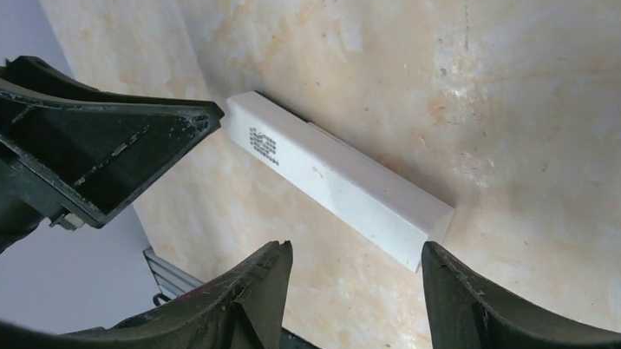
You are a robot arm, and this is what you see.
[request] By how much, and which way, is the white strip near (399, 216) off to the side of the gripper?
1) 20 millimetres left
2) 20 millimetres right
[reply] 2
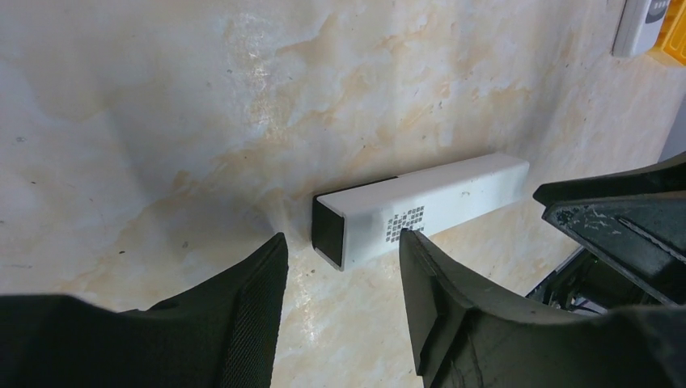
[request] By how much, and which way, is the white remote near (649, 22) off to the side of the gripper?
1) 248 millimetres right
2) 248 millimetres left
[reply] 1
